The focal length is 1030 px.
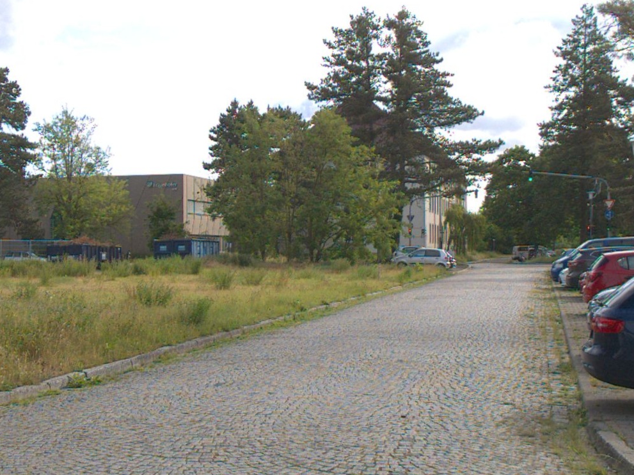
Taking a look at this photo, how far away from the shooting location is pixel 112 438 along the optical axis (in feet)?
28.0

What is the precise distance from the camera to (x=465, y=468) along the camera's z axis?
756 centimetres

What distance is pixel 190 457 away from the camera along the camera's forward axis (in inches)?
310

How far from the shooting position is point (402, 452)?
8.09 m

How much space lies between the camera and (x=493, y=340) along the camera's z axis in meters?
17.9

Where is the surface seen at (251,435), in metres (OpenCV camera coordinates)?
(-0.55, 1.59, 8.65)

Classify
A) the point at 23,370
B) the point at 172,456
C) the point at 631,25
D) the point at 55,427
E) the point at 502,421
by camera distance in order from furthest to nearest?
the point at 631,25
the point at 23,370
the point at 502,421
the point at 55,427
the point at 172,456

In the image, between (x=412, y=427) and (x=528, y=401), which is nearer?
(x=412, y=427)

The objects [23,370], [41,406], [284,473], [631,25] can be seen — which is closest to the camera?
[284,473]

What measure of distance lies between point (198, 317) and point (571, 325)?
25.2ft

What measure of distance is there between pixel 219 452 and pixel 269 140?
60188mm

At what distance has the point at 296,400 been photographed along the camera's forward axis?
1061cm

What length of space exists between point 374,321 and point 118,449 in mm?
14422

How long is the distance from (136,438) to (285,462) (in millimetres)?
1509

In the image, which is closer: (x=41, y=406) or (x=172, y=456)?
(x=172, y=456)

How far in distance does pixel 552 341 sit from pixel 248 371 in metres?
7.07

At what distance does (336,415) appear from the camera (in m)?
9.81

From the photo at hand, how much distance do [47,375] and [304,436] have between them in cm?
499

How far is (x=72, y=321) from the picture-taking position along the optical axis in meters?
15.0

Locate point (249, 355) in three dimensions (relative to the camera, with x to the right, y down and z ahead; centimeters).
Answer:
(-100, 167, 1528)

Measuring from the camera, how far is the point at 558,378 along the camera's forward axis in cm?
1337

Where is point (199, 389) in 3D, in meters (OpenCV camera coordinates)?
(-1.36, 1.67, 11.84)

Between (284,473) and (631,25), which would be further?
(631,25)
